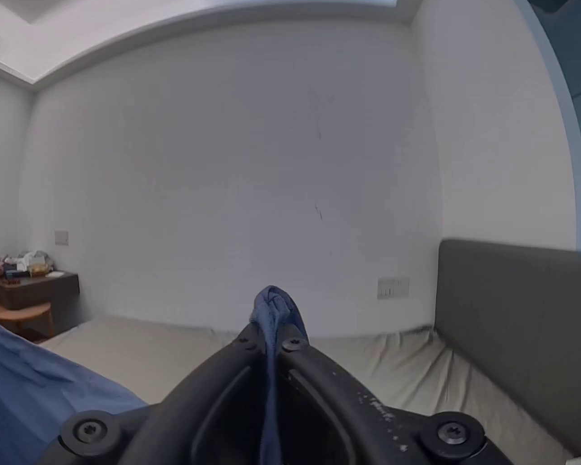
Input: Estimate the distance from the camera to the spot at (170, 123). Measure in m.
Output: Roughly 1.29 m
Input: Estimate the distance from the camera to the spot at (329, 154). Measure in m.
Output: Roughly 1.26 m
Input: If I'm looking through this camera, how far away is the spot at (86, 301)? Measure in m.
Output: Roughly 1.37 m
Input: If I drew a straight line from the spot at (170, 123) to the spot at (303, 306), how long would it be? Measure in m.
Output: Roughly 1.26 m
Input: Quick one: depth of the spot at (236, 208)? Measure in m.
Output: Roughly 1.29 m
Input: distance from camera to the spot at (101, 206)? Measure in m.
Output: Roughly 1.33 m
